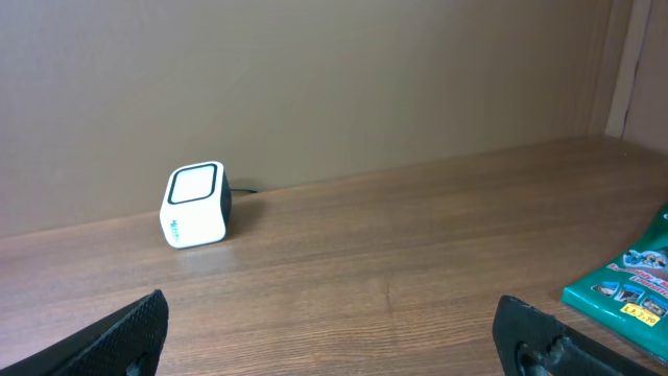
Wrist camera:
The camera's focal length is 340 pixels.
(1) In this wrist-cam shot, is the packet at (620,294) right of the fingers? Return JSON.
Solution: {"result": true}
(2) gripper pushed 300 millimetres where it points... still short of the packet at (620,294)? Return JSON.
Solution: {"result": false}
